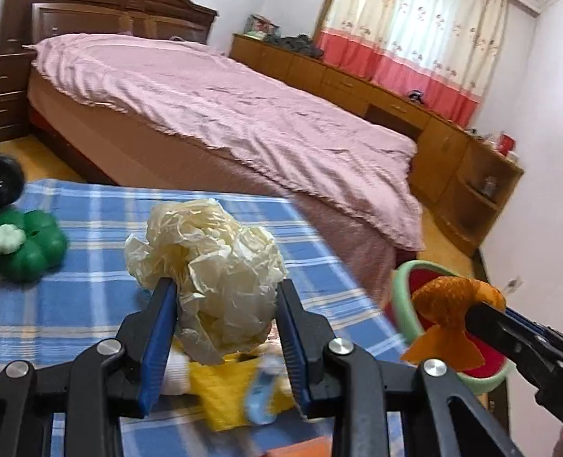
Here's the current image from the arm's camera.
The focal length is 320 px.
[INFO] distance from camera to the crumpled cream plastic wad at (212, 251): 106 mm
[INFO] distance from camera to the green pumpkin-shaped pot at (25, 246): 221 mm
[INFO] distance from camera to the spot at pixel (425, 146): 2740 mm
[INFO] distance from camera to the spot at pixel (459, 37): 2474 mm
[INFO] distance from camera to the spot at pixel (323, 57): 3030 mm
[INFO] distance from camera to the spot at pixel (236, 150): 916 mm
